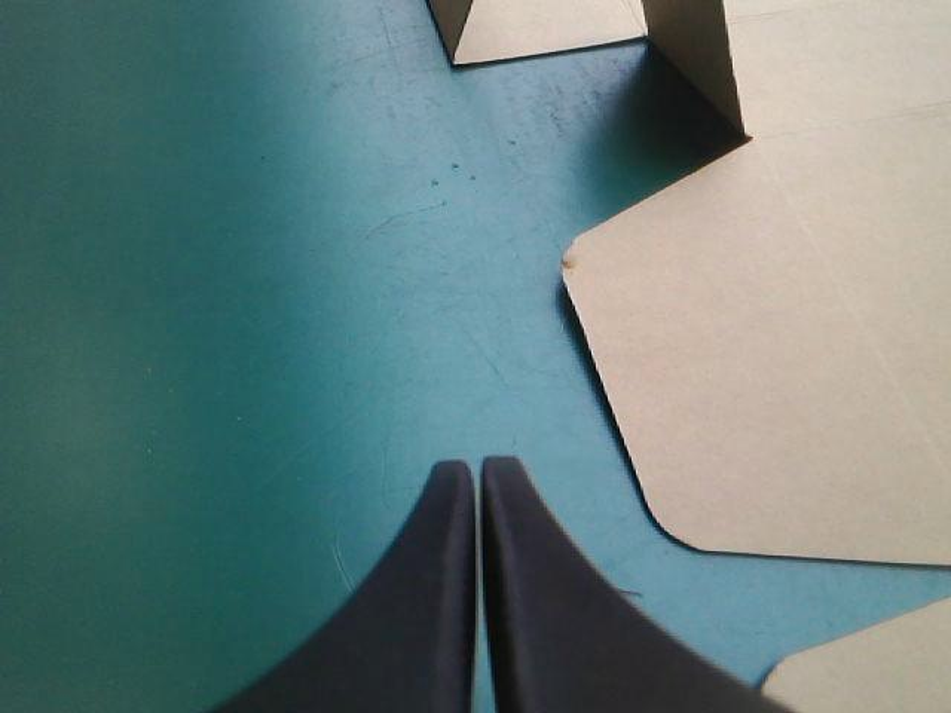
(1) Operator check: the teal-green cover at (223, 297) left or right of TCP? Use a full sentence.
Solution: Aligning the TCP with the teal-green cover at (223, 297) requires a shift to the left.
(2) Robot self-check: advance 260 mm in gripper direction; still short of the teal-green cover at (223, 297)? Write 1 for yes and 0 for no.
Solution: 0
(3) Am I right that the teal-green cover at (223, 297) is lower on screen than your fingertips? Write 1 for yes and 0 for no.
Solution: 0.
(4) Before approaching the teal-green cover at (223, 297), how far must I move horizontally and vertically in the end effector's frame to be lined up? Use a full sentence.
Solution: The alignment correction needed for the teal-green cover at (223, 297) in the tool frame is 97 mm left and 23 mm down.
